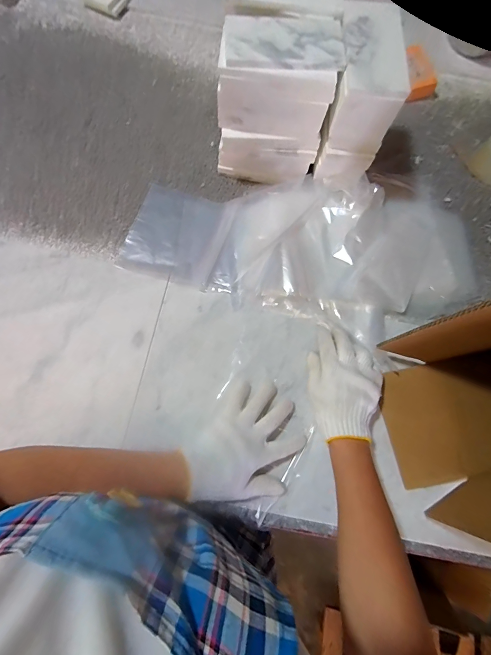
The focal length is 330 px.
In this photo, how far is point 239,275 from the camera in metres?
0.511

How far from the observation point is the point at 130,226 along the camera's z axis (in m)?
0.553

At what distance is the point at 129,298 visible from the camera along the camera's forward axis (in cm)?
50.9

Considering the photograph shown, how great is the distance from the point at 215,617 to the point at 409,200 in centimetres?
65.6

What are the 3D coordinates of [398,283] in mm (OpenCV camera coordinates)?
(247, -71, 531)

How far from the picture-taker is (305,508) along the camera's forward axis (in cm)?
44.9

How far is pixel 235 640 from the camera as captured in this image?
0.570 feet

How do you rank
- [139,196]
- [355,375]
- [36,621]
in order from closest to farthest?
[36,621], [355,375], [139,196]

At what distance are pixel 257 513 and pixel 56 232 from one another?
0.528m

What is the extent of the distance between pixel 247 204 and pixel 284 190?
0.067 metres

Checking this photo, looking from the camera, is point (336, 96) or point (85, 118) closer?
point (336, 96)

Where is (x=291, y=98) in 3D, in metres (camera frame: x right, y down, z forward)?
(0.063, -0.312, 0.448)

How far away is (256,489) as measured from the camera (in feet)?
1.418

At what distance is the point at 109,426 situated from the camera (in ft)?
1.492

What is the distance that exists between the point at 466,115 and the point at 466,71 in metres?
0.117

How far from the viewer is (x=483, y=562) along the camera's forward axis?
0.455 meters

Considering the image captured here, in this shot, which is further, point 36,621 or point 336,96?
point 336,96

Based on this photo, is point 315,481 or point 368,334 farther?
point 368,334

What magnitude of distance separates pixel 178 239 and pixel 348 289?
0.287 metres

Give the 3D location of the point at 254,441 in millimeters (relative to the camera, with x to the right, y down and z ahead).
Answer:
(11, 150, 431)

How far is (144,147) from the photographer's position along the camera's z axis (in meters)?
0.604

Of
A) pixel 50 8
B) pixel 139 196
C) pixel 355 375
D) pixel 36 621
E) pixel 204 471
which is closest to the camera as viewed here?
pixel 36 621

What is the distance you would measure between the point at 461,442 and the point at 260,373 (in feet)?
1.008
